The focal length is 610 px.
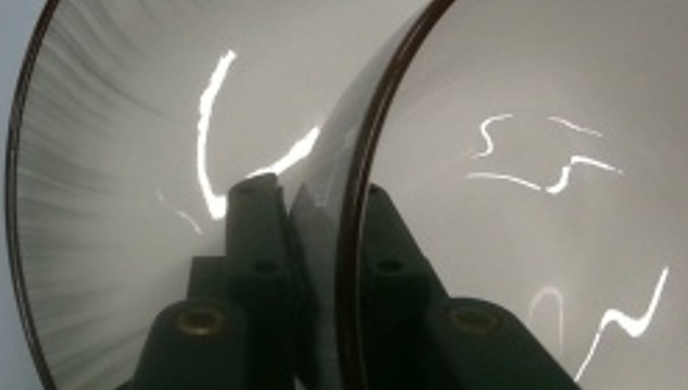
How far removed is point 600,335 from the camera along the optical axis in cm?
12.9

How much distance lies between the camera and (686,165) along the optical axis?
120mm

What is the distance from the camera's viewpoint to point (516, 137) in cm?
12.9

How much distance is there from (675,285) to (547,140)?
3.5cm

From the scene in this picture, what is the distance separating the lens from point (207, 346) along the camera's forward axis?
0.209 feet

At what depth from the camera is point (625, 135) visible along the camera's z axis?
4.89 inches

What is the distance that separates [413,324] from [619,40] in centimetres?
6.7

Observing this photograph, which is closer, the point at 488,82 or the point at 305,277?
the point at 305,277

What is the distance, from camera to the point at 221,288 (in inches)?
3.05

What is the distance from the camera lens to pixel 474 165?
5.09 inches

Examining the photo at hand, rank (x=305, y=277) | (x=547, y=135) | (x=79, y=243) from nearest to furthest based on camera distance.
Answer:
(x=305, y=277) < (x=79, y=243) < (x=547, y=135)

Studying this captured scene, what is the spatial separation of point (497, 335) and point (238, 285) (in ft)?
0.10

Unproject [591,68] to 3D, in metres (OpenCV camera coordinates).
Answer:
(0.043, -0.023, 0.115)

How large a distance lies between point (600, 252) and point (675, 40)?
0.04 meters

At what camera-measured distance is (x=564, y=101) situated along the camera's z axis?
0.12m

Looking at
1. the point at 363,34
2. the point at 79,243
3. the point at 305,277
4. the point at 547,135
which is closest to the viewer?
the point at 305,277

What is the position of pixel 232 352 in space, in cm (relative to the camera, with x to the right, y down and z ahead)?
(-1.2, 1.7, 6.3)

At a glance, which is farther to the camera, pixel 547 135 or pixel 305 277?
pixel 547 135

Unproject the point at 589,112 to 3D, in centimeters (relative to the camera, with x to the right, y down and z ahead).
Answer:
(4.6, -1.6, 12.4)

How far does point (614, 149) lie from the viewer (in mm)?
127

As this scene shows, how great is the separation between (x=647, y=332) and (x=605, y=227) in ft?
0.07

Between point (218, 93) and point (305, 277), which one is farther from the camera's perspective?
point (218, 93)

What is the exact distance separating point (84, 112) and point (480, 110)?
7.7 cm
